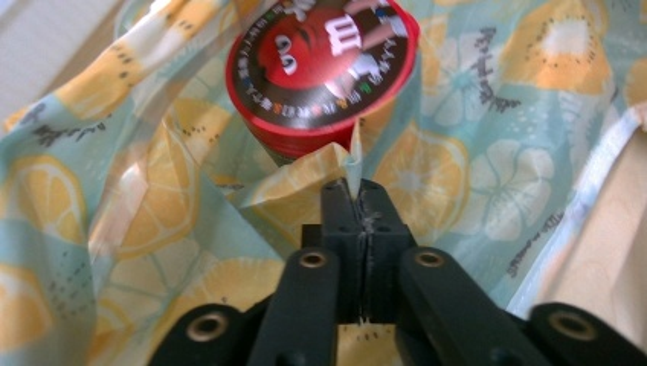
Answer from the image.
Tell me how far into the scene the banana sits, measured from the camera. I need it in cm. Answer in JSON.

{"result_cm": null}

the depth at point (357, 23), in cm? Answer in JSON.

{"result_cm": 10.3}

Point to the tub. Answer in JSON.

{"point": [321, 69]}

